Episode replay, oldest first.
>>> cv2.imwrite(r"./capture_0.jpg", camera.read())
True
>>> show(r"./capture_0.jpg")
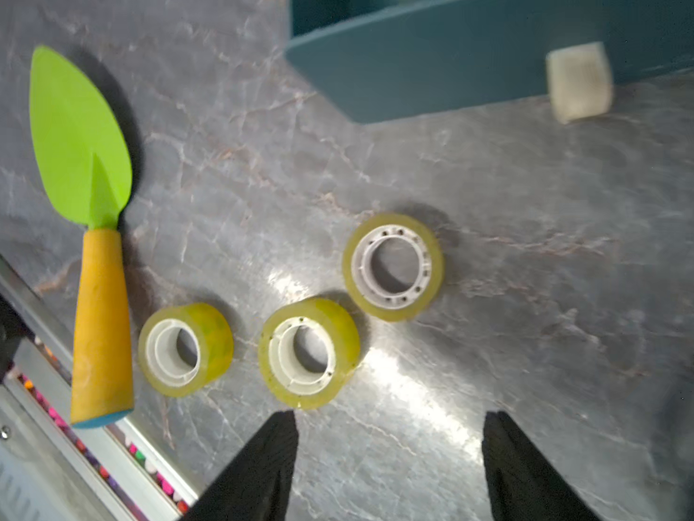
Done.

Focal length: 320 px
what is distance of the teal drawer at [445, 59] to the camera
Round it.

10 centimeters

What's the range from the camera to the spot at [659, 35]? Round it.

9 centimeters

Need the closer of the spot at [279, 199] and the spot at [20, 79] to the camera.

The spot at [279, 199]

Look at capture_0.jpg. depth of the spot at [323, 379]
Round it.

16 centimeters

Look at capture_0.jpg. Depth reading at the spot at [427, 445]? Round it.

15 centimeters

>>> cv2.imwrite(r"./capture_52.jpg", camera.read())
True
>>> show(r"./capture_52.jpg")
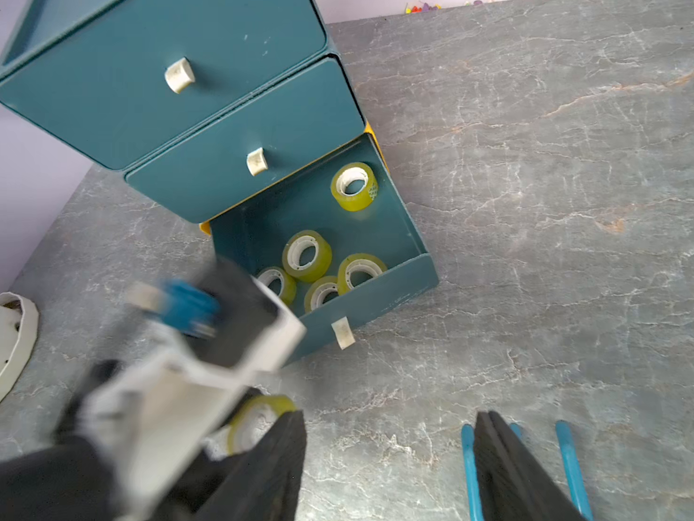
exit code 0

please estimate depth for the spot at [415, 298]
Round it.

29 centimeters

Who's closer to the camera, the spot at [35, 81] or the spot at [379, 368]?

The spot at [35, 81]

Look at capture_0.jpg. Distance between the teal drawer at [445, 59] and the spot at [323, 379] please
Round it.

14 centimeters

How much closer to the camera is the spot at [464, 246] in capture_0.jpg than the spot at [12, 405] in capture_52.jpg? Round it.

30 centimeters

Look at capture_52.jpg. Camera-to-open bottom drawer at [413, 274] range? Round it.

25 centimeters

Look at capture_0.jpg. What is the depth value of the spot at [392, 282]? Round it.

16 centimeters

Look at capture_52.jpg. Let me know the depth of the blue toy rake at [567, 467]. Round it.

19 centimeters

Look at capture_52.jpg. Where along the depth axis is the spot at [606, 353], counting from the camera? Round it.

22 centimeters

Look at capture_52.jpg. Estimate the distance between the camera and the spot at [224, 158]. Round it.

27 centimeters

